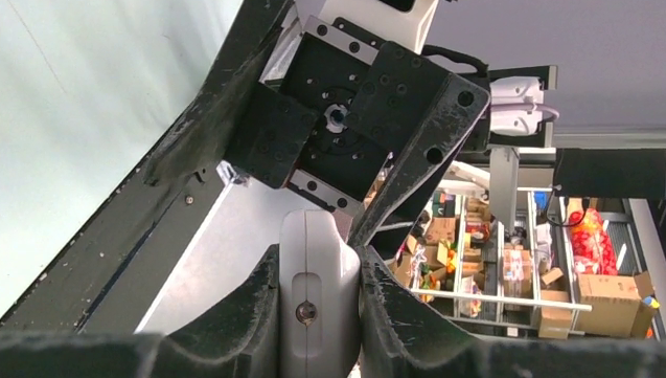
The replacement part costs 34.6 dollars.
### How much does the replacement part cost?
The replacement part costs 34.6 dollars.

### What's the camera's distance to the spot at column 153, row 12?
Around 1.5 ft.

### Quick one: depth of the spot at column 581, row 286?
I'd say 12.8 ft.

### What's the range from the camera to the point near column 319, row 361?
Estimated at 0.3 ft.

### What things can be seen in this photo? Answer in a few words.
Black gripper, white handheld device, cardboard boxes, shelving, red bag

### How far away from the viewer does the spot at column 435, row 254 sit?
About 14.0 ft.

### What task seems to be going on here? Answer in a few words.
Possibly gripping a white handheld device

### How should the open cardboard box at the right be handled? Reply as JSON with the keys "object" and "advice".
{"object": "open cardboard box", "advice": "Support it from underneath and keep it upright so nothing falls out."}

